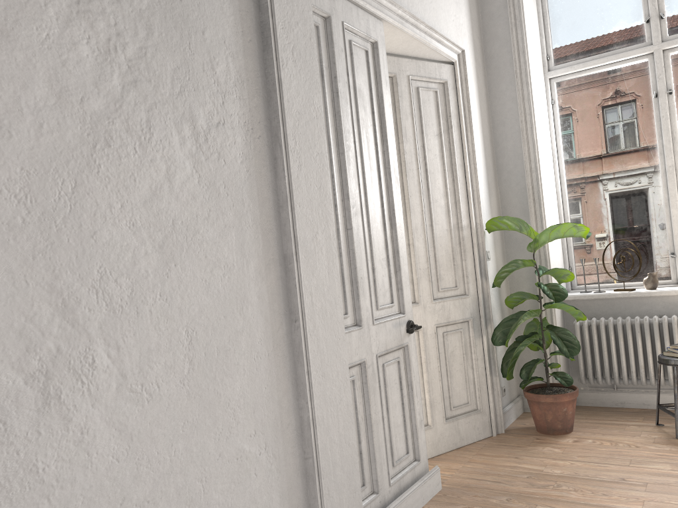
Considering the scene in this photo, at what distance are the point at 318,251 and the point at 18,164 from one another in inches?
54.2

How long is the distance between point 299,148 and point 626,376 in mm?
3429

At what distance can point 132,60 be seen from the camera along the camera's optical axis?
1924mm

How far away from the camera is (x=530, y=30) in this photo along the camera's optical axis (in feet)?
16.2

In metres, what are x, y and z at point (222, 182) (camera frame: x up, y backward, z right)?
(0.29, -2.22, -0.44)

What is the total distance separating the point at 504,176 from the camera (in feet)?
16.3

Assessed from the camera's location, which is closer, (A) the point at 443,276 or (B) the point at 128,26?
(B) the point at 128,26

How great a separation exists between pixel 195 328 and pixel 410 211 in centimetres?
233

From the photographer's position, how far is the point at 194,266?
2069 mm

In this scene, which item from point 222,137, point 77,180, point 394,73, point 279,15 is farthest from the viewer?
point 394,73

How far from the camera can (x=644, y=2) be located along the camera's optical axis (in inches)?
188

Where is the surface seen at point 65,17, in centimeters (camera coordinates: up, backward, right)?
(71, -173, -81)

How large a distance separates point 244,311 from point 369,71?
5.77 feet

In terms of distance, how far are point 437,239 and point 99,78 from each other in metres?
2.86

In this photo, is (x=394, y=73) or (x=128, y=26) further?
(x=394, y=73)

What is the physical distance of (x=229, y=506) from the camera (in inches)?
82.8

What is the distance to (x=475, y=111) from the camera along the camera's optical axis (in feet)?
15.4

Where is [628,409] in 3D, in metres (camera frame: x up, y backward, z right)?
(-1.21, -4.72, 2.33)

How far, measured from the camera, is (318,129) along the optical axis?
2792 millimetres

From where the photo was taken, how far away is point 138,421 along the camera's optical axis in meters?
1.82

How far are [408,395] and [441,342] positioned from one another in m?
0.87

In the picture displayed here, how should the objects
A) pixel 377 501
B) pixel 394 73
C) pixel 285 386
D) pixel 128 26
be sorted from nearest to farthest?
pixel 128 26 < pixel 285 386 < pixel 377 501 < pixel 394 73

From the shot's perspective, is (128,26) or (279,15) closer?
(128,26)
